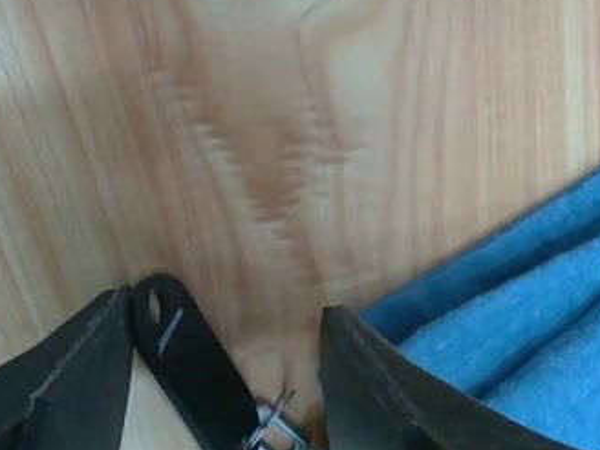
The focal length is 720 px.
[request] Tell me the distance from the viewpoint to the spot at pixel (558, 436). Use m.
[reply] 0.178 m
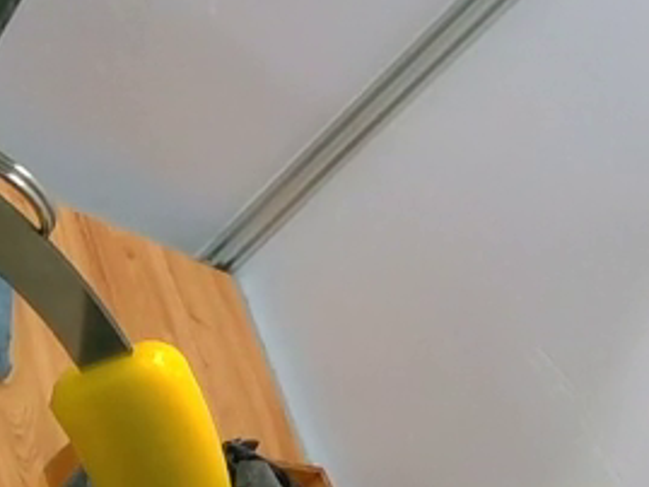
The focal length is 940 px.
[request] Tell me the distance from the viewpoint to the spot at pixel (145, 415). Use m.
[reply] 0.101 m
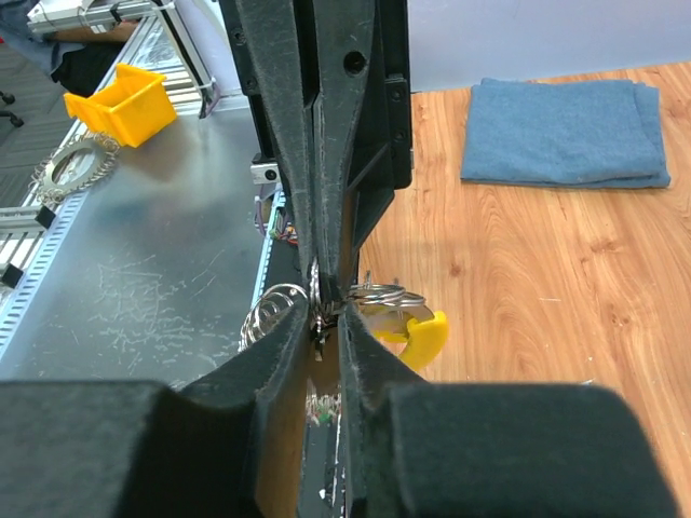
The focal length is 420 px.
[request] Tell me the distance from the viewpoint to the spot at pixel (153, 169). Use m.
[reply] 0.701 m
